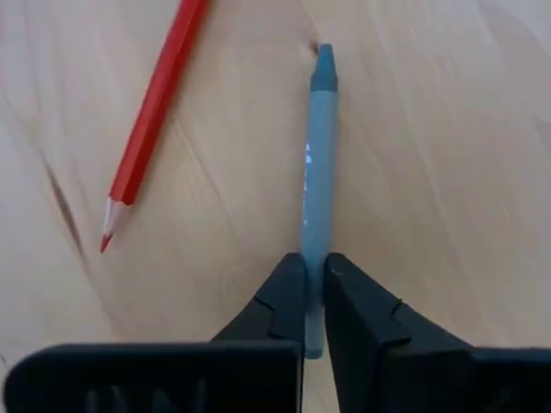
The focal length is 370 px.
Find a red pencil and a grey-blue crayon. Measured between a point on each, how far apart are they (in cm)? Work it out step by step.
Red pencil: pixel (185, 26), depth ≈ 9.6 cm
Grey-blue crayon: pixel (316, 231), depth ≈ 9.8 cm
Gap across the image ≈ 6.3 cm
Depth gap = 9.8 - 9.6 = 0.2 cm
Total distance = √(gap across the image² + depth gap²) = √(6.3² + 0.2²) = 6.3 cm
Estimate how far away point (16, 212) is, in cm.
10.1
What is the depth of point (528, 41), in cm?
9.8
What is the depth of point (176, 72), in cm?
9.7
